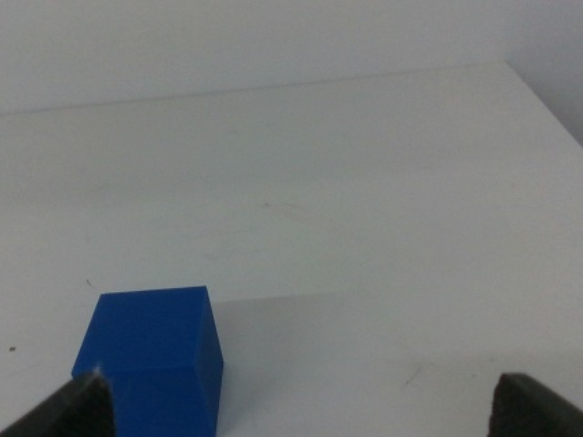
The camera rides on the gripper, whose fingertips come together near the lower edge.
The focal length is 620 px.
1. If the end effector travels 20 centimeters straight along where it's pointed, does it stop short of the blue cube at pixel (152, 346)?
No.
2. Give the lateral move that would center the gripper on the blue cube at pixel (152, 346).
Left 5.4 centimeters.
